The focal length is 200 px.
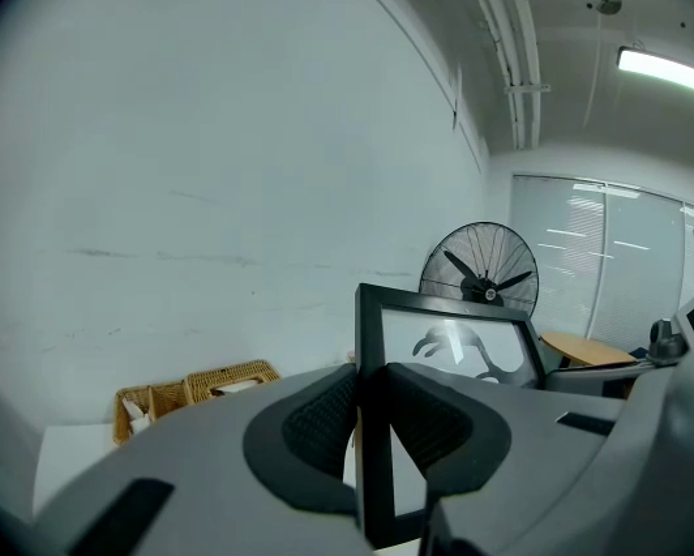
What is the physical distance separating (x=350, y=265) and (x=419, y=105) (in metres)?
0.770

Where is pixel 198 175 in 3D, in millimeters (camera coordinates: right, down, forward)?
(-257, -171, 274)

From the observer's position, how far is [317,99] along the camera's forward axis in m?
0.369

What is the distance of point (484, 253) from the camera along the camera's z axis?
2.996 feet

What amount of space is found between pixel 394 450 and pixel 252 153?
463 mm

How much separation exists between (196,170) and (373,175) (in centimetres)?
46.4

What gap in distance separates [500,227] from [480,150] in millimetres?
1204

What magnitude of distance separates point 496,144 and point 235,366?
9.714 feet

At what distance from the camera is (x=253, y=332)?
0.411 m

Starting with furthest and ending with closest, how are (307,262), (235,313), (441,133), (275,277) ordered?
1. (441,133)
2. (307,262)
3. (275,277)
4. (235,313)

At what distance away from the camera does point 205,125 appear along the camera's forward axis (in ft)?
0.825

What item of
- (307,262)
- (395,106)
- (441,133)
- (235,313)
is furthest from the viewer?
(441,133)

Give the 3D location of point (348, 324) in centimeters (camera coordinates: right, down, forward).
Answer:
(0.5, 14.9, 62.4)

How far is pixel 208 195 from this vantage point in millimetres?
295

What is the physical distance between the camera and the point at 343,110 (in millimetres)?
424

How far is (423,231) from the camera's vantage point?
847mm

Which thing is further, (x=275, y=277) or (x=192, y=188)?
(x=275, y=277)

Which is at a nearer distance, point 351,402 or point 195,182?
point 351,402

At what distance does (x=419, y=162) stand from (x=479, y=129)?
1474 mm

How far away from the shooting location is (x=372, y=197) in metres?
0.576

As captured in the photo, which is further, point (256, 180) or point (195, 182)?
point (256, 180)

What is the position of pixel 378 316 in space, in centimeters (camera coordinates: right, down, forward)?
(2.2, 2.7, 13.3)

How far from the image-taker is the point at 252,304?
1.308ft
